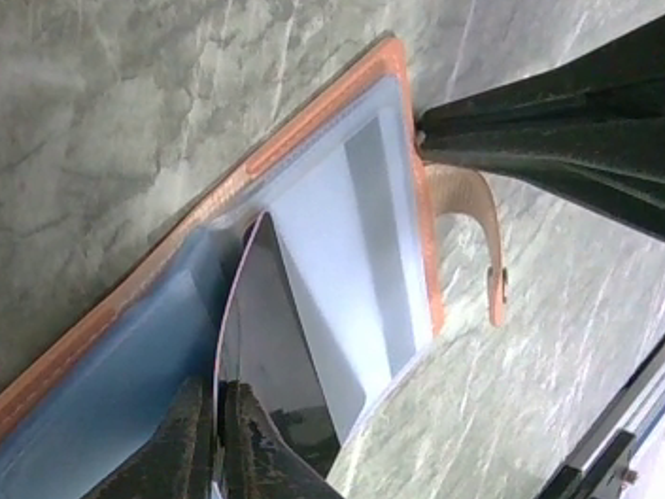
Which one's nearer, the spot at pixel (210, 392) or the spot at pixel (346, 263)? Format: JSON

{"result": "spot at pixel (210, 392)"}

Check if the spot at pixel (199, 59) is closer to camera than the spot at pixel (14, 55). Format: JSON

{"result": false}

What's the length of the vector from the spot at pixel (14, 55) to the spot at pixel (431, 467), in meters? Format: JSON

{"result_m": 0.234}

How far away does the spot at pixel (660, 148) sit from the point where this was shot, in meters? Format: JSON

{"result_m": 0.162}

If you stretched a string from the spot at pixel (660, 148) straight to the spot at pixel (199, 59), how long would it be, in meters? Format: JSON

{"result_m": 0.095}

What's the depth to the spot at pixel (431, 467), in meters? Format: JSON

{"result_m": 0.294}

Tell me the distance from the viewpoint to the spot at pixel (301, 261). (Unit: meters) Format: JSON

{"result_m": 0.180}

